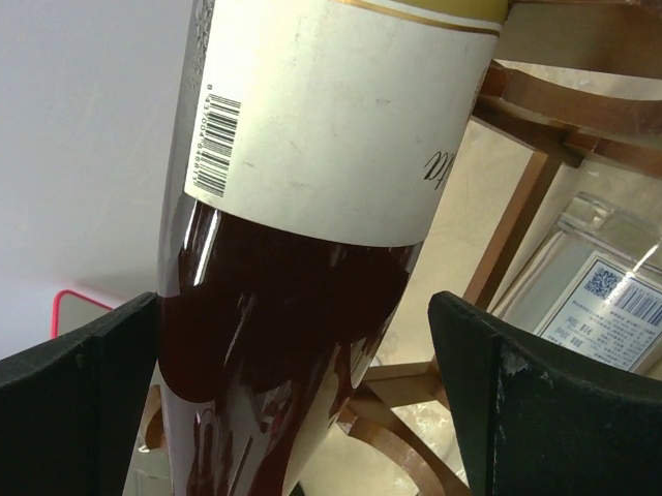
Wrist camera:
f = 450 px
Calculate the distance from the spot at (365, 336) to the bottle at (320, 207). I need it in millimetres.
43
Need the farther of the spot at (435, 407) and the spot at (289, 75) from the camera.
spot at (435, 407)
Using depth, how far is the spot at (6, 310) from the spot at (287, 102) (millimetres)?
662
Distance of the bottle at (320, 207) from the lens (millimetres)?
96
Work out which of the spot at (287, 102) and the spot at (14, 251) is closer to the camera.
spot at (287, 102)
